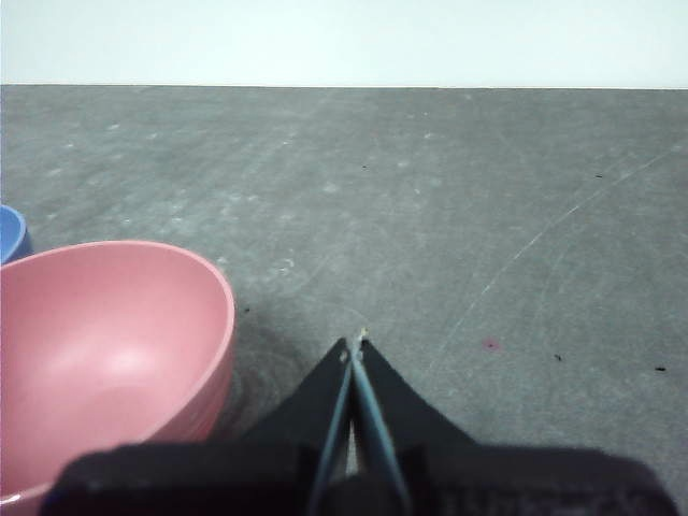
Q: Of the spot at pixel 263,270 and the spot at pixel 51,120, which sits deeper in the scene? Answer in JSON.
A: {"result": "spot at pixel 51,120"}
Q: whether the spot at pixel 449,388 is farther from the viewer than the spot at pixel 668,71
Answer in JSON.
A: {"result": false}
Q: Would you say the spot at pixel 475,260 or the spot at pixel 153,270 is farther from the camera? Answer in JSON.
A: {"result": "spot at pixel 475,260"}
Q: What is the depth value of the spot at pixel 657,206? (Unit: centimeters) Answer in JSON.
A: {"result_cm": 41.0}
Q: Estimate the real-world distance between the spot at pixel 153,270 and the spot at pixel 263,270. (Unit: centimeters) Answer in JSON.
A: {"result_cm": 11.3}
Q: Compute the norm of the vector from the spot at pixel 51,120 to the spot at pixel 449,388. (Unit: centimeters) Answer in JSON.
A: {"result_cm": 71.0}
